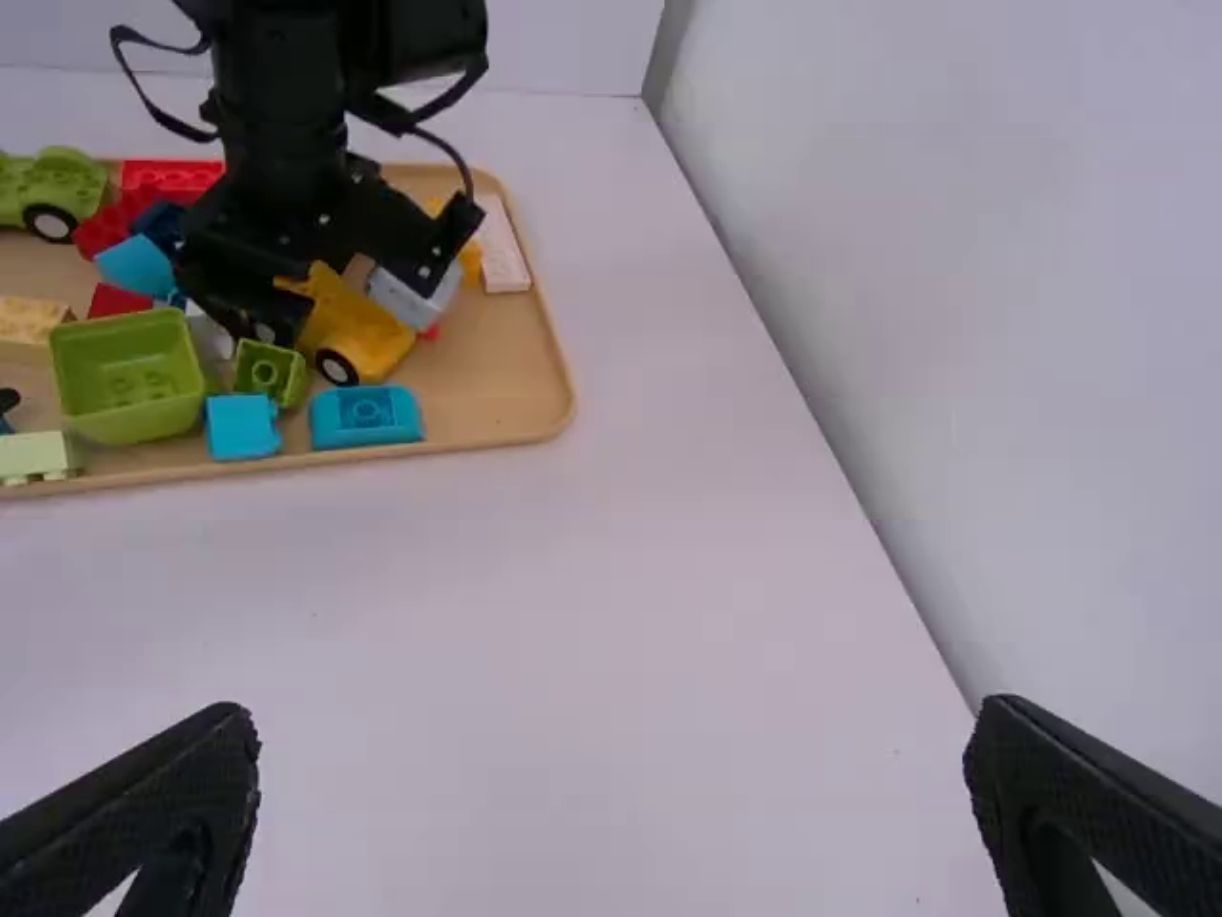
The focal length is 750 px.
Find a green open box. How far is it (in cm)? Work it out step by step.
Location: (128, 377)
Edges: (59, 392), (201, 366)
Size in the image = √((201 − 59)² + (392 − 366)²) = 144 px
Actual size ≈ 7.1 cm
Distance = focal length × actual size / size in the image = 750 × 7.1 / 144 = 37.0 cm
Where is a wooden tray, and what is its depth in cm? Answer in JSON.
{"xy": [514, 381], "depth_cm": 49.6}
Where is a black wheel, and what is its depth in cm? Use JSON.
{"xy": [337, 367], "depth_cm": 44.8}
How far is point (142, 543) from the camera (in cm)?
38.1
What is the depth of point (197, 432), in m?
0.417
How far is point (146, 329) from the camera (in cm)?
40.4
